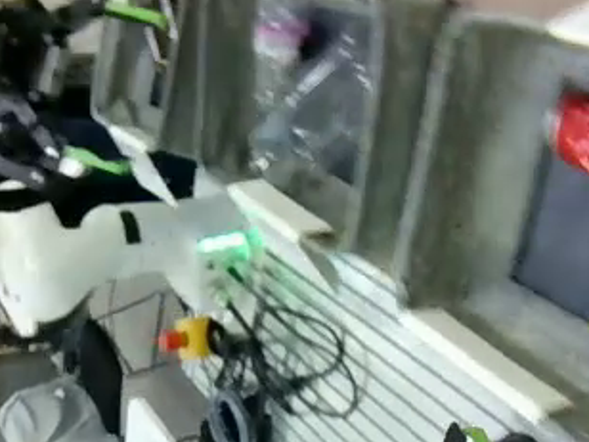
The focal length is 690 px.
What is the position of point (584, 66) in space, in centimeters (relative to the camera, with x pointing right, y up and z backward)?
(20.3, 11.1, -45.4)

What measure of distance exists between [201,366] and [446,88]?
3.022 feet

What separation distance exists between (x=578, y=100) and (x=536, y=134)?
0.054 metres

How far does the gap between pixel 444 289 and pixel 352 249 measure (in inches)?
3.28

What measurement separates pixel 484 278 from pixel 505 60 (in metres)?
0.167

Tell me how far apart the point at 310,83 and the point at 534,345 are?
1.182ft

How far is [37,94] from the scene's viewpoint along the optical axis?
1.357 ft

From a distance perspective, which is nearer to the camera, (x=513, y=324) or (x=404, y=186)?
(x=513, y=324)

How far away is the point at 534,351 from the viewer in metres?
0.483

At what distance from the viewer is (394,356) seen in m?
0.863

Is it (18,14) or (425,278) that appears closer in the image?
(18,14)

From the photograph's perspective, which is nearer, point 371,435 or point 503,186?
point 503,186

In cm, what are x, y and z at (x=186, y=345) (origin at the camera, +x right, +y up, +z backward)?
(-19.0, -21.9, -120.7)

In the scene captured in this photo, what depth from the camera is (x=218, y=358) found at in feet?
3.948

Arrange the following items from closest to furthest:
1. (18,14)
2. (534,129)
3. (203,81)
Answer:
(18,14) → (534,129) → (203,81)

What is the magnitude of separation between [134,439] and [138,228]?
18.04 inches

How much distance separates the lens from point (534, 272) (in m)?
0.516

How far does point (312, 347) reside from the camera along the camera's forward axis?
100.0cm

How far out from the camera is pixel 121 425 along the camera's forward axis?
2477 mm

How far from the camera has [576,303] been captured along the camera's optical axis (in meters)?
0.484

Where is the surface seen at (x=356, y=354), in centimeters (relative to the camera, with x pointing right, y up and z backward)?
(8.5, -17.9, -92.5)

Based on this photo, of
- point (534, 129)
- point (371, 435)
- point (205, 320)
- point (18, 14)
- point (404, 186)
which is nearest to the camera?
point (18, 14)

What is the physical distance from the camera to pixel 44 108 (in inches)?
16.62
